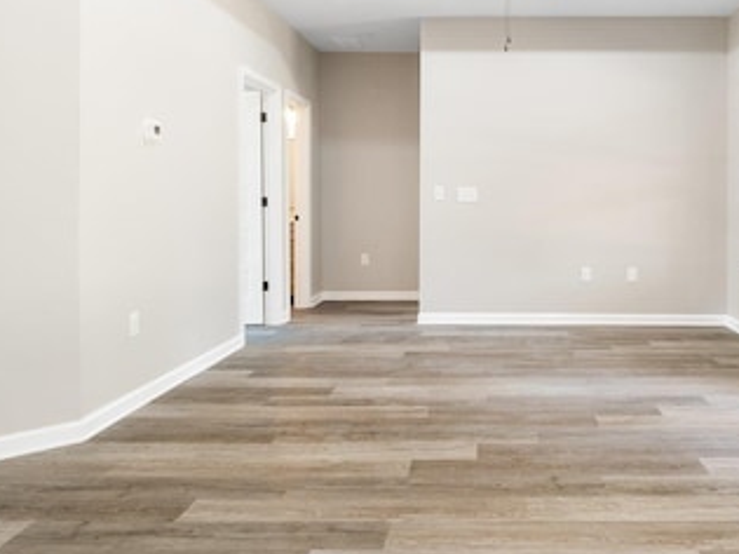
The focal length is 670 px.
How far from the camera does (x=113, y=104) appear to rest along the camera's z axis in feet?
11.7

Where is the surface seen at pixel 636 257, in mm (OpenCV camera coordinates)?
(2360, -170, 5617)

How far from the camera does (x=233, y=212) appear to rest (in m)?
5.21

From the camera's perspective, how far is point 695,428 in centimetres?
307

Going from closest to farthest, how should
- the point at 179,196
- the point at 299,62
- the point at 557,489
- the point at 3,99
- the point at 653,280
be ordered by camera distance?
1. the point at 557,489
2. the point at 3,99
3. the point at 179,196
4. the point at 653,280
5. the point at 299,62

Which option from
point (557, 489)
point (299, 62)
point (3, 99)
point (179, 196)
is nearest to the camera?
point (557, 489)

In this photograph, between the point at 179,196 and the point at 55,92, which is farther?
the point at 179,196

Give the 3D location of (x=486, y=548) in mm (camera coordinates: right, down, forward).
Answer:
(383, 839, 2157)

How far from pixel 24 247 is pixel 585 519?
8.43 ft

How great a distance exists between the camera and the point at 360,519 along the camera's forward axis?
2.42m

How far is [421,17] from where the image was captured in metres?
5.73

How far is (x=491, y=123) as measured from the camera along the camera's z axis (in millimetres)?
5784

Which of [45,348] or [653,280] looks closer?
[45,348]

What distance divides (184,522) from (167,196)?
219 centimetres

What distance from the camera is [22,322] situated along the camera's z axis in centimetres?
327

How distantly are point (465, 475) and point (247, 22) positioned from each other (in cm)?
396

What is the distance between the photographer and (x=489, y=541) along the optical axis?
7.22 feet

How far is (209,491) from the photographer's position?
276 centimetres

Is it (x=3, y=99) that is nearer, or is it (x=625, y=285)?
(x=3, y=99)

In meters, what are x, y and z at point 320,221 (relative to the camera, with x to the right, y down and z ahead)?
(-0.48, -0.62, 7.54)

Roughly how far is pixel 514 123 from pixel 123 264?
3.46 meters

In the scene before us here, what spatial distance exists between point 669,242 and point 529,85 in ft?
6.11

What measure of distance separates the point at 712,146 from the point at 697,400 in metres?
2.90
